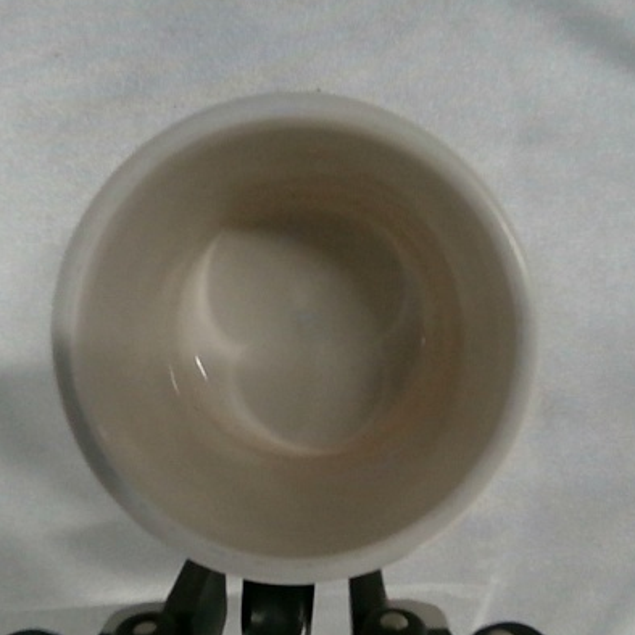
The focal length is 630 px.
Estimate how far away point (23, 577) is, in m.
0.215
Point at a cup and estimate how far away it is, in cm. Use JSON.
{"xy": [295, 327], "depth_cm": 18.2}
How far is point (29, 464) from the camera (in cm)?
21.2
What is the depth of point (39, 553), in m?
0.214
